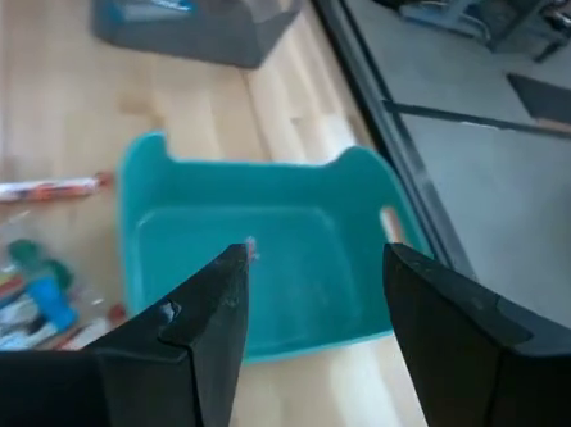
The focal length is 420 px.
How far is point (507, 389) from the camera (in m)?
0.06
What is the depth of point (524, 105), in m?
2.69
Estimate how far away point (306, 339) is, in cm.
30.6
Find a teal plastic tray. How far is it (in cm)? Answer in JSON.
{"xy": [196, 204], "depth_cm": 32.2}
